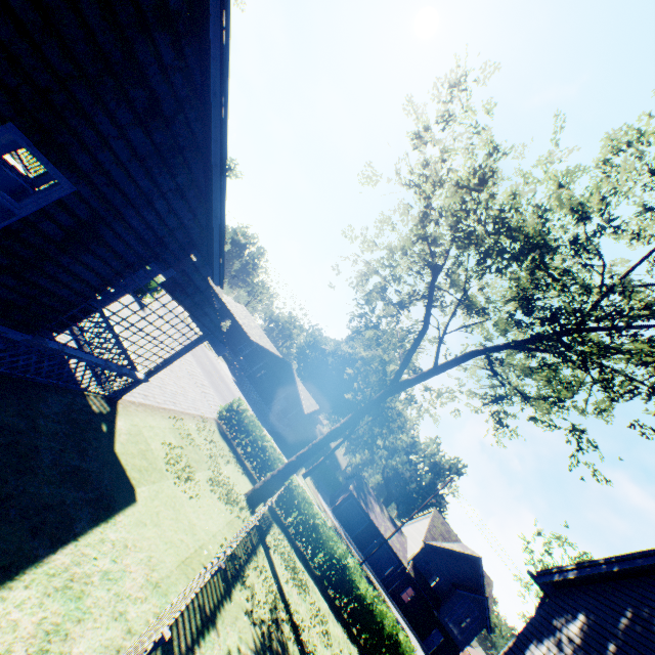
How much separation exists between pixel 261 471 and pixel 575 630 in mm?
14179

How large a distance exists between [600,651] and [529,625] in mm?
1977

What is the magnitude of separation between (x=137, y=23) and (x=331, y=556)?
20488mm

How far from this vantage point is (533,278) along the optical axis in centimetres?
1547

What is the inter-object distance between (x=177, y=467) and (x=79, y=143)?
953 centimetres

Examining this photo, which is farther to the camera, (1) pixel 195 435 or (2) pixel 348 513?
(2) pixel 348 513

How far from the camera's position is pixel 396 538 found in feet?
137

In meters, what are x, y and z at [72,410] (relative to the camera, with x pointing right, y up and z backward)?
(-6.03, -1.97, -7.73)

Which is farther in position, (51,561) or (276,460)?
(276,460)

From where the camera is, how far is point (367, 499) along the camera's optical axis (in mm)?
43000

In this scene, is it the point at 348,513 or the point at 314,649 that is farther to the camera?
the point at 348,513

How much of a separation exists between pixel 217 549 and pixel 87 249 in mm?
8874

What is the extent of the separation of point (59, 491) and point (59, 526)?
69 cm

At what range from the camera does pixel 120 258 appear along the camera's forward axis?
6.02m

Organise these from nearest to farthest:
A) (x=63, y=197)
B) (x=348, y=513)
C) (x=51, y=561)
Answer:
(x=63, y=197)
(x=51, y=561)
(x=348, y=513)

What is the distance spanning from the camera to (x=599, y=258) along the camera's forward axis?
1184cm

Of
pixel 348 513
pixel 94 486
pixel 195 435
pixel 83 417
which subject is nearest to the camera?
pixel 94 486

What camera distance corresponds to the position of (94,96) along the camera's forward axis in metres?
3.95

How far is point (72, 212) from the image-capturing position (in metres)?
4.84

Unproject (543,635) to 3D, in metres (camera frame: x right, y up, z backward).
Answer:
(5.41, -7.69, -8.19)

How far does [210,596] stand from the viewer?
786 centimetres

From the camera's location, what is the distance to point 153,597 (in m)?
6.25

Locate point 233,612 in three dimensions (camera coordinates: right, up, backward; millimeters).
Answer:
(-2368, -7207, -8281)
